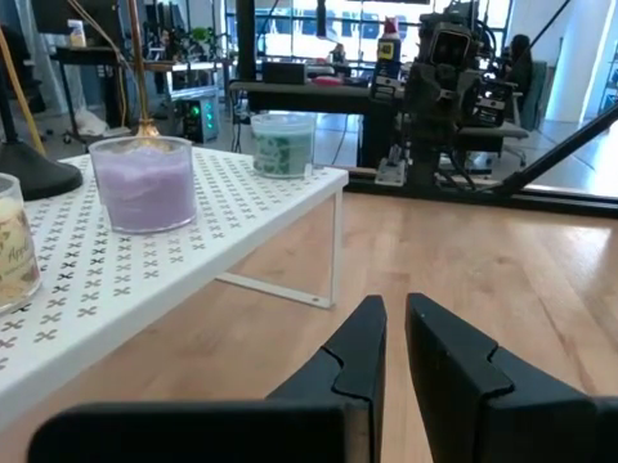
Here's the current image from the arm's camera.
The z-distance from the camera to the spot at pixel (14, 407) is 5.1 in.
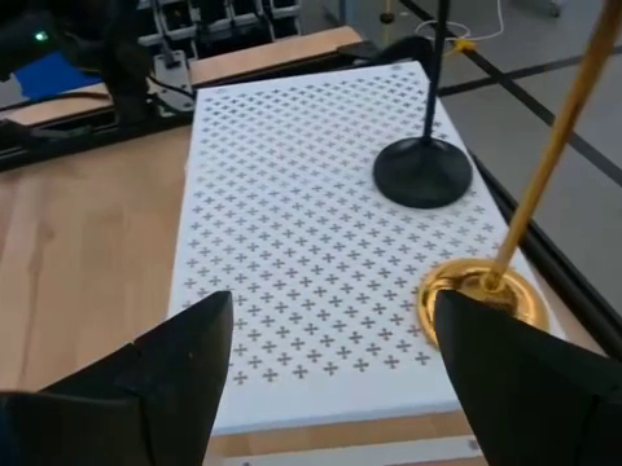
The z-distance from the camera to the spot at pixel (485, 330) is 3.3 in.
